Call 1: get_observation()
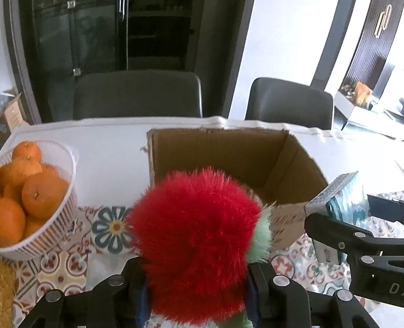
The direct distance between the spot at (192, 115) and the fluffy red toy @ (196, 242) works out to 57 centimeters.
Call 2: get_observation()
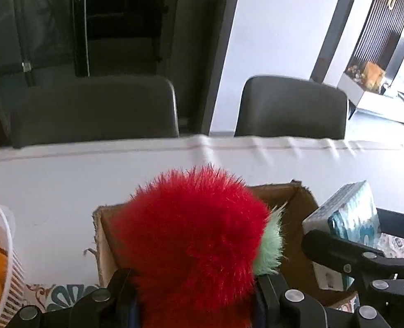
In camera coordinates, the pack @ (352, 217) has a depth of 14 centimeters.
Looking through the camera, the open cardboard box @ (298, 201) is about 29 centimeters away.
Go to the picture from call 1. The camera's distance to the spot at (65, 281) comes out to 26 centimeters.
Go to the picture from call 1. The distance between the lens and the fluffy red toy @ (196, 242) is 8 centimeters.
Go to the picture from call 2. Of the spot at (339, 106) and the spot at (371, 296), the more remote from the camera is the spot at (339, 106).
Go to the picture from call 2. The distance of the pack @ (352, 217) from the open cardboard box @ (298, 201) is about 16 centimeters.
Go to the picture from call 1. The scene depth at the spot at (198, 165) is 36 centimeters.
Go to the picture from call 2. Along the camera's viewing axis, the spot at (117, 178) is 45 centimeters out.
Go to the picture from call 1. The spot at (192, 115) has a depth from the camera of 63 centimeters.
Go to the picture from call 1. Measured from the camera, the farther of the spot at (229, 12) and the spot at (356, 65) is the spot at (356, 65).
